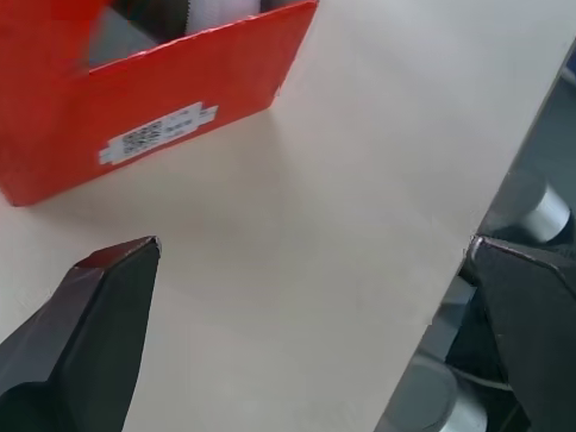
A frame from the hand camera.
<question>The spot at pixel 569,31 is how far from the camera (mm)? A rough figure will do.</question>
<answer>375</answer>
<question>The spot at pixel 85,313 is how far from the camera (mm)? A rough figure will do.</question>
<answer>66</answer>
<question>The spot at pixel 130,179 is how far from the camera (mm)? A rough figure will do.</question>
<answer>229</answer>
